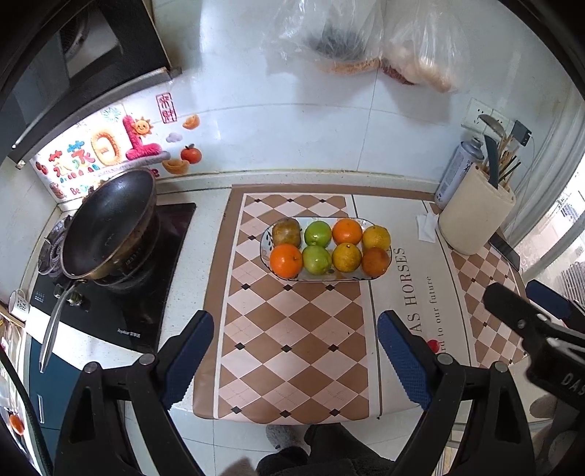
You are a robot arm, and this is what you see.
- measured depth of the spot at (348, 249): 0.41 m
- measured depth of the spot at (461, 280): 0.44 m
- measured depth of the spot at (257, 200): 0.57 m
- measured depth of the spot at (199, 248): 0.48 m
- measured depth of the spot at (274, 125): 0.46 m
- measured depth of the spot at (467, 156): 0.41 m
